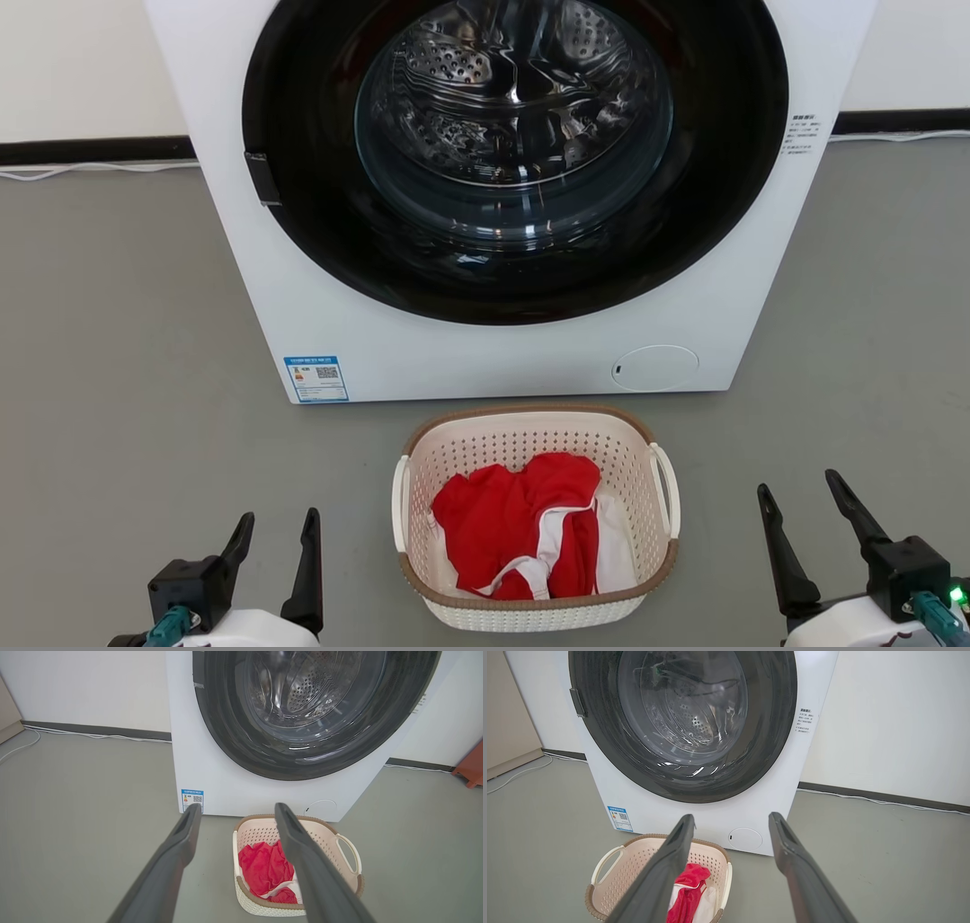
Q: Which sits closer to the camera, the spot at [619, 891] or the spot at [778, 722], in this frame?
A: spot at [778, 722]
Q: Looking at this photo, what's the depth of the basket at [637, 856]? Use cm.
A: 54.1
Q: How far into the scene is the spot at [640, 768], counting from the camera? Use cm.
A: 50.3
